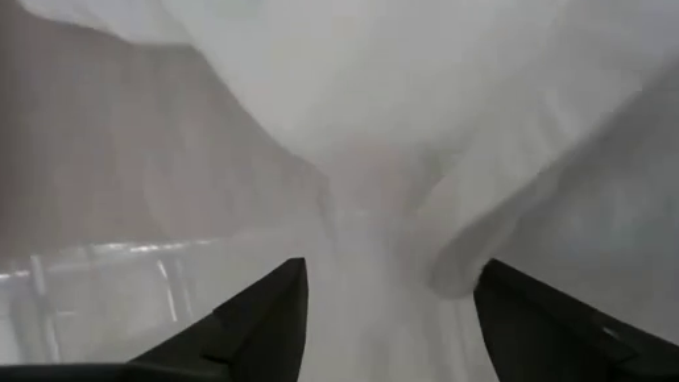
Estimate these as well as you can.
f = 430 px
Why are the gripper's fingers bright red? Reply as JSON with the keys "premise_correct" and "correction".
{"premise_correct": false, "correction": "The gripper's fingers are black, not bright red."}
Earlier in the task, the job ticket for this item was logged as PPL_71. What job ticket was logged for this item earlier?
PPL_71
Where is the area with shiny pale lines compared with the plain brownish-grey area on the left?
The area with shiny pale lines is just below the brownish-grey area.
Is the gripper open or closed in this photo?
It is open.
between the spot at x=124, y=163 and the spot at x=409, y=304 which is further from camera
The spot at x=124, y=163.
